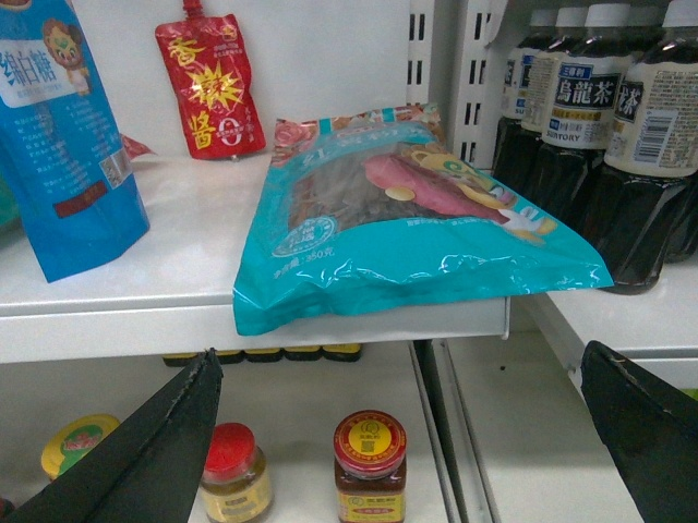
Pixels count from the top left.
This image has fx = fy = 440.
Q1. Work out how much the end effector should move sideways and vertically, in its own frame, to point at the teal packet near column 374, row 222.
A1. Right: 0.1in; down: 1.4in.

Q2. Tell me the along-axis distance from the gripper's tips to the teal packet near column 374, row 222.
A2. Approximately 6.6in.

